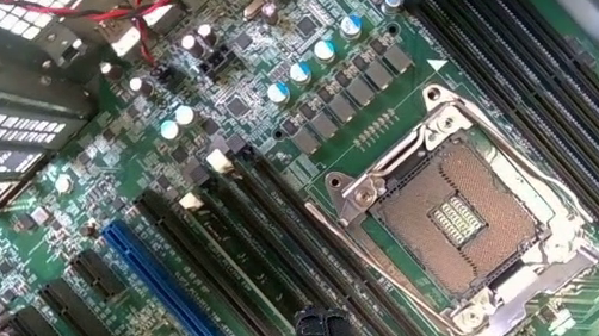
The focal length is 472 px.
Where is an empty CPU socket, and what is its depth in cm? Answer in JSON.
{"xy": [467, 222], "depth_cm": 20.2}
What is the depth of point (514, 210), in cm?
19.9
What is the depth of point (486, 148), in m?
0.20
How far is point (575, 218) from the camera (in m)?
0.20
